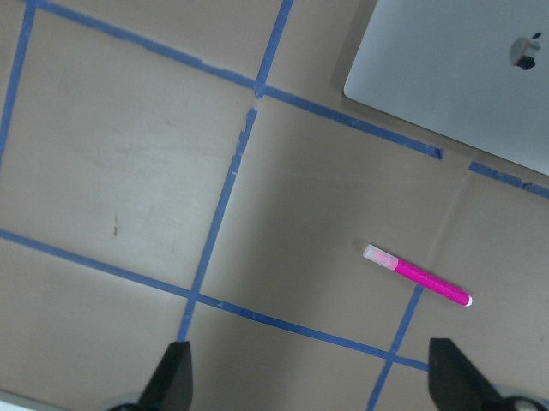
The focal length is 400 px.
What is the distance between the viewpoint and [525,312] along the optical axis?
46.5 cm

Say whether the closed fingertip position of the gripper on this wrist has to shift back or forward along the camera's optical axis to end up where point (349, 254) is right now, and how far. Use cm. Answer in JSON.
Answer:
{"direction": "forward", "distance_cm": 29.0}

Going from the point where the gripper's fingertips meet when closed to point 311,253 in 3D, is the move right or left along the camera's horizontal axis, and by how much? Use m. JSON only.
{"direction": "right", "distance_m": 0.027}

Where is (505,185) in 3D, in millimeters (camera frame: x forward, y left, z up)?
(435, -250, 24)

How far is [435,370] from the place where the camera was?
0.139 meters

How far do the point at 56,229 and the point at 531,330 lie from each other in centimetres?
56.1

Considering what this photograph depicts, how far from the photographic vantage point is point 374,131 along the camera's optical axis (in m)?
0.422

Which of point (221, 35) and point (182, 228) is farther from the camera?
point (182, 228)

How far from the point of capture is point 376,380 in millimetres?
481

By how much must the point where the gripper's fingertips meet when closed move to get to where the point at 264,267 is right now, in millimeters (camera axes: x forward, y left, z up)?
(292, 26, -11)

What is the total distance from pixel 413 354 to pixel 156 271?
319mm

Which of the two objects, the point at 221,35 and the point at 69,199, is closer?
the point at 221,35

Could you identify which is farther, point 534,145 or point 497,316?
point 497,316

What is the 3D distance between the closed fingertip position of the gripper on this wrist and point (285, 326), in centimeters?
31.6

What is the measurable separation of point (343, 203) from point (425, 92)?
14.2cm

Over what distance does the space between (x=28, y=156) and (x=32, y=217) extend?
68mm

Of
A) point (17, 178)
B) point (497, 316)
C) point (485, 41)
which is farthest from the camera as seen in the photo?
point (497, 316)

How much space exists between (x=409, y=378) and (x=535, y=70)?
0.370 meters

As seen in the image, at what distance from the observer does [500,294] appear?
461 mm

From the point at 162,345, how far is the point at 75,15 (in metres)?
0.370

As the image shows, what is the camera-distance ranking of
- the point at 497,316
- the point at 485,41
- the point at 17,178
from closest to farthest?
the point at 485,41
the point at 17,178
the point at 497,316

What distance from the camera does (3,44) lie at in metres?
0.403

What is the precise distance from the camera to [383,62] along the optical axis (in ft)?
1.313

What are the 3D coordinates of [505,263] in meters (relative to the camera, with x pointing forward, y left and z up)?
(0.453, -0.261, -0.064)

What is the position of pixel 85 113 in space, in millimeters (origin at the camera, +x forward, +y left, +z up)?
(417, 201, 99)

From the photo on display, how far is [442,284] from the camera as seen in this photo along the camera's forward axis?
44.9 cm

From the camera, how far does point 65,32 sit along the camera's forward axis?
1.316ft
